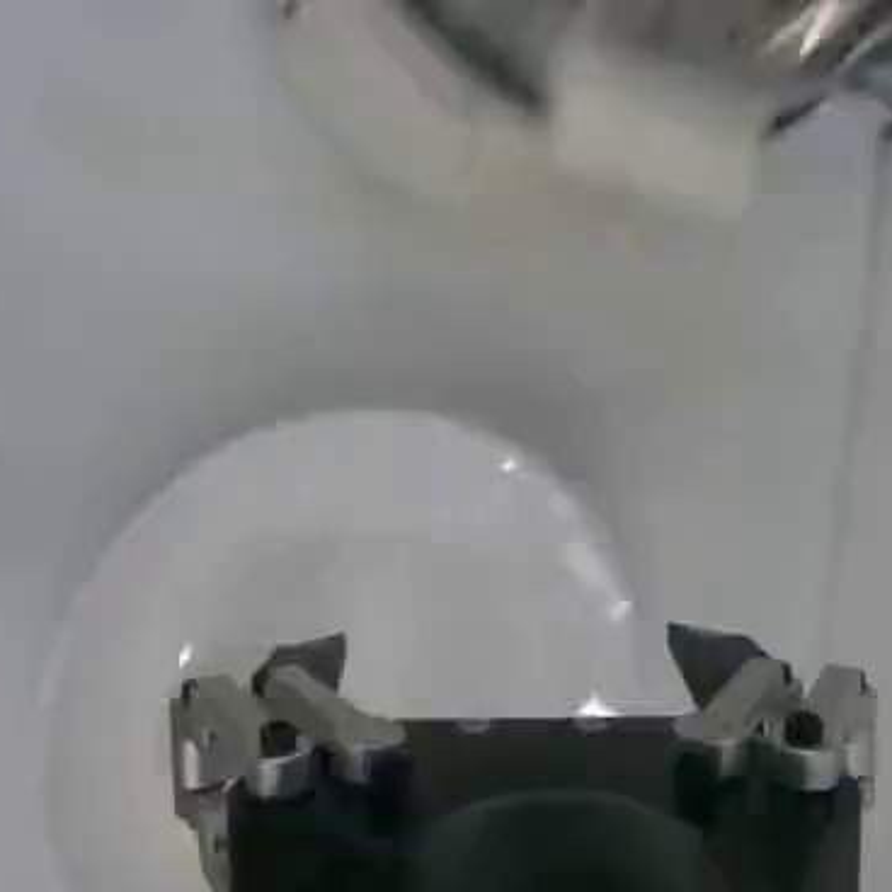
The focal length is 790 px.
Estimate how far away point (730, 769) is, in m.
0.130
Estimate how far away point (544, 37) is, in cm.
25.7
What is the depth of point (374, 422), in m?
0.403
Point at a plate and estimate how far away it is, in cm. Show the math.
Pixel: (352, 585)
Endpoints: (37, 723), (595, 526)
Span in the image = √((595 - 37)² + (723 - 526)²) = 592 px
Real span ≈ 29.2 cm
Distance = focal length · real span / span in the image = 790 · 29.2 / 592 = 39.0 cm
